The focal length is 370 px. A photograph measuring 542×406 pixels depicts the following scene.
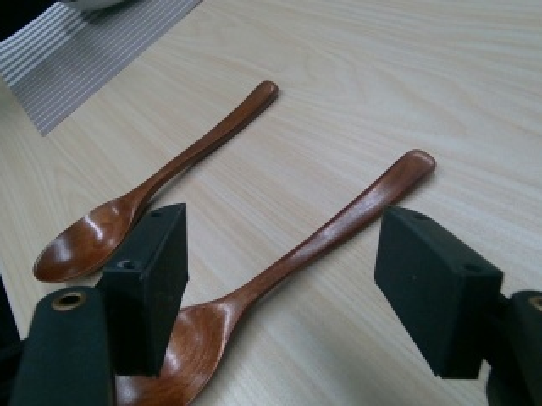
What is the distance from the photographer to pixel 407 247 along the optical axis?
0.285 ft

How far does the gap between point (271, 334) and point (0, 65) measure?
512 millimetres

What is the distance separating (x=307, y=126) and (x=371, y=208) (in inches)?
2.79

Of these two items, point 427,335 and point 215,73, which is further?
point 215,73

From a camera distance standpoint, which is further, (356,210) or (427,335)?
(356,210)

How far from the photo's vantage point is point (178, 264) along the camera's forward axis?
0.303ft

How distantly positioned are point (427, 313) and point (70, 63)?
0.429m

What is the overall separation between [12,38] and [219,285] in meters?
0.540

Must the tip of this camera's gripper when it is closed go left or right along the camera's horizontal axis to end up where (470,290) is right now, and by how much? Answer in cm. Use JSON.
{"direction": "right", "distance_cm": 3.4}

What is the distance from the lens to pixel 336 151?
0.199 metres

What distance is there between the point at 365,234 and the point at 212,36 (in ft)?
0.752

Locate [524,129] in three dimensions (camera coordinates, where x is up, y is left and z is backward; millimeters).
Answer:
(33, -113, -171)

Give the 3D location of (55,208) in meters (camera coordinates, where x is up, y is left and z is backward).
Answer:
(-0.004, 0.156, -0.255)

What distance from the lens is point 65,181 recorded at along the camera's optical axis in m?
0.268

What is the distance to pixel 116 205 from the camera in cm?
21.4

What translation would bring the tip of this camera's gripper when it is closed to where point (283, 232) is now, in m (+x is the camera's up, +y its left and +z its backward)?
(-0.008, -0.005, -0.070)

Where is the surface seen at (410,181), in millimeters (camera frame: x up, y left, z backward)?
(9, -62, -169)

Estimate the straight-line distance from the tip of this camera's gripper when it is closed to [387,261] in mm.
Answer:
34

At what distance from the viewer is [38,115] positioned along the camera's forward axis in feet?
1.120

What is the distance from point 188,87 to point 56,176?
0.408 ft

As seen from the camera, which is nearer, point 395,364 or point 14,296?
point 395,364

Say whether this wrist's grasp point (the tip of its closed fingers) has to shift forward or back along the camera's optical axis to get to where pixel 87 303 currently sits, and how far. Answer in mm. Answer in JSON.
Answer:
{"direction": "back", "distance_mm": 49}

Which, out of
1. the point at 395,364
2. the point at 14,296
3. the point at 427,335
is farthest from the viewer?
the point at 14,296

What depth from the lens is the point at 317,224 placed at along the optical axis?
0.179m

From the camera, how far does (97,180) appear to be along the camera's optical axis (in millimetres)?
256

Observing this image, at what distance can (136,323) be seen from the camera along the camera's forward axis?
0.070 metres

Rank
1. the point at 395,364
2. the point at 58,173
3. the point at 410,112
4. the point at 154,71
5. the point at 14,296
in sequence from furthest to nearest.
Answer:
the point at 154,71 > the point at 58,173 > the point at 14,296 > the point at 410,112 > the point at 395,364
